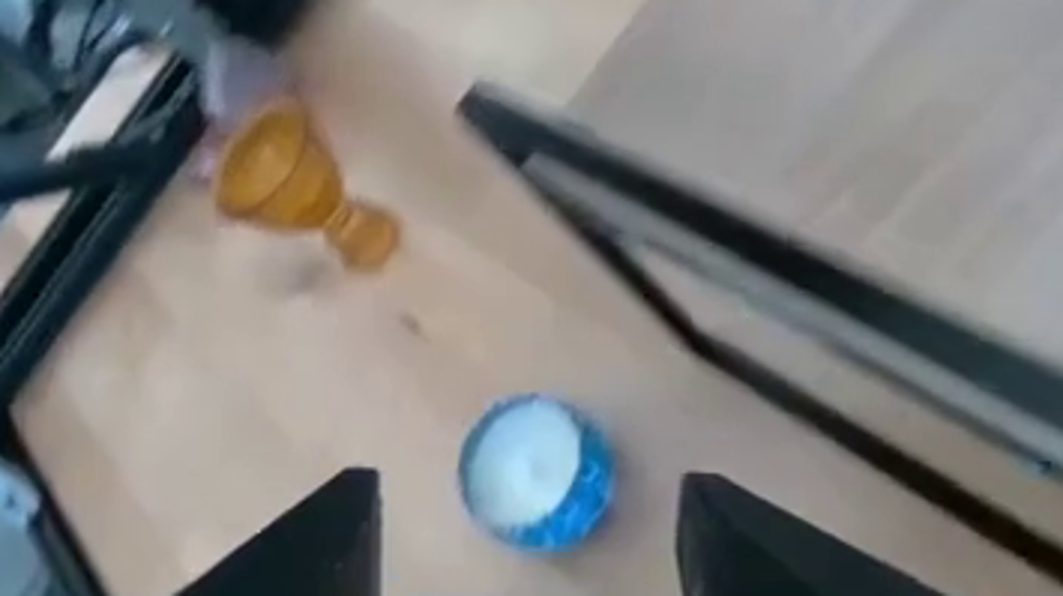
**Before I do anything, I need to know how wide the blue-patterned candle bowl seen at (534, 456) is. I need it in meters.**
about 0.066 meters

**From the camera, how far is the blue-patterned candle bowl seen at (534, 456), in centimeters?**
about 39.9 centimeters

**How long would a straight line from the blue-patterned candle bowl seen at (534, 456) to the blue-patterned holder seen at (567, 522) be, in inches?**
about 1.2 inches

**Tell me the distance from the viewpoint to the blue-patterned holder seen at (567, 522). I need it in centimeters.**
about 38.3 centimeters

